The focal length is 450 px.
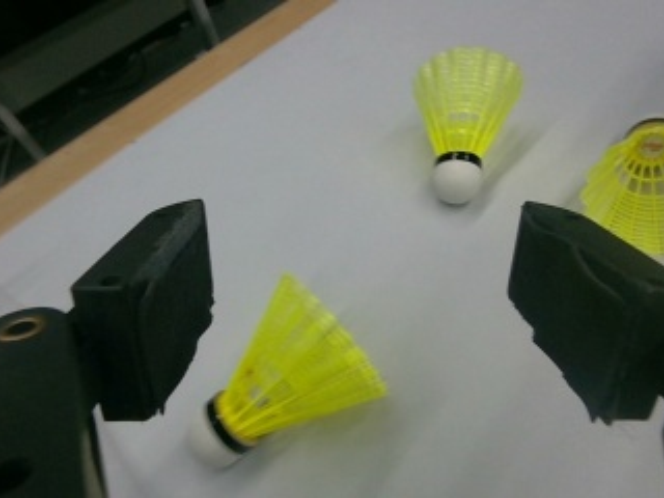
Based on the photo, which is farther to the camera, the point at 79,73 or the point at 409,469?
the point at 79,73

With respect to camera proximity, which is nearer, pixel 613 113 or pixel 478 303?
pixel 478 303

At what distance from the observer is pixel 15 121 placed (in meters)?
1.371

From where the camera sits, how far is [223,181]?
0.314 meters

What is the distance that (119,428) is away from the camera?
213mm

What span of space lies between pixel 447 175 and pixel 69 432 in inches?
8.77

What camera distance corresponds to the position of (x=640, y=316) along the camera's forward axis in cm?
7.2

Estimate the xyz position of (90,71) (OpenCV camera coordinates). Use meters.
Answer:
(-0.831, -0.610, 1.538)

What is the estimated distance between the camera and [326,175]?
298 millimetres

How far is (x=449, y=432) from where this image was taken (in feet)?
0.608

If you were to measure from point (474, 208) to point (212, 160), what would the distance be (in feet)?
0.622

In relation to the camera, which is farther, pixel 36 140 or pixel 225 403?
pixel 36 140

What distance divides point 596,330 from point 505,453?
0.387 ft

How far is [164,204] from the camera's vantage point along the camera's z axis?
12.24 inches

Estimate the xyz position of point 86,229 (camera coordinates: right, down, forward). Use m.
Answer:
(-0.170, -0.014, 0.309)

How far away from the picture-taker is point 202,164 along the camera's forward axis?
0.331 metres

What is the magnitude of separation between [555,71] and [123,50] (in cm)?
166.7
